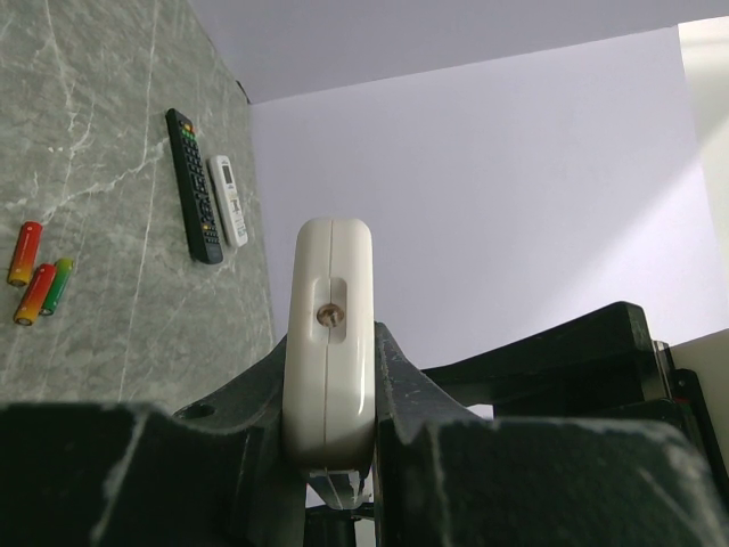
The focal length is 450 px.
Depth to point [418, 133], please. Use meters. 0.901 meters.
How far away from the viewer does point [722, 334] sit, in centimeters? 15.5 centimeters.
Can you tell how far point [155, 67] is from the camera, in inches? 20.2 inches.
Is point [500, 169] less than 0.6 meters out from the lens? No.
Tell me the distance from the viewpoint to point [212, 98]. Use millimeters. 694 millimeters.
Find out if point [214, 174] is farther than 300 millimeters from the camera Yes.
